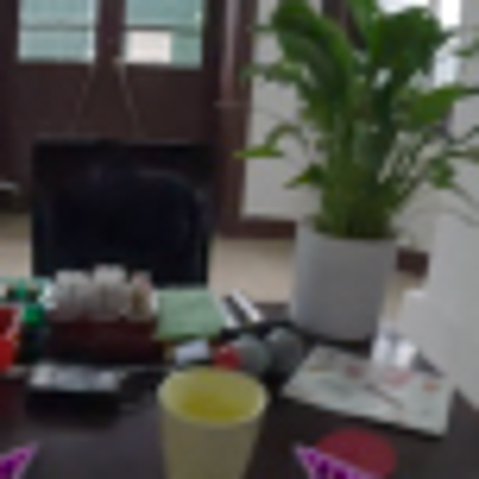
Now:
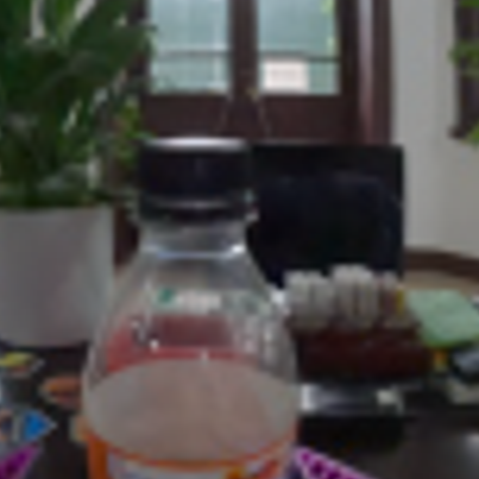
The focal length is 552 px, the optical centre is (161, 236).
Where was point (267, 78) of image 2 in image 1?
[133, 49]
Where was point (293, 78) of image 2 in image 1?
[158, 50]
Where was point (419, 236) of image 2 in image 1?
[267, 206]
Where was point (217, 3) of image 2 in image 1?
out of view
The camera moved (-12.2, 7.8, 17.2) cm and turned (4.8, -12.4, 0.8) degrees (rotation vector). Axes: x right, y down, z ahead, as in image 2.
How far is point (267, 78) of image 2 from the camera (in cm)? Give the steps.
In image 1: (133, 49)
Lens distortion: too large to triangulate
Estimated depth ~ 362.7 cm
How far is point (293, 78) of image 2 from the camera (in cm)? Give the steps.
In image 1: (158, 50)
Lens distortion: too large to triangulate
Estimated depth ~ 359.9 cm
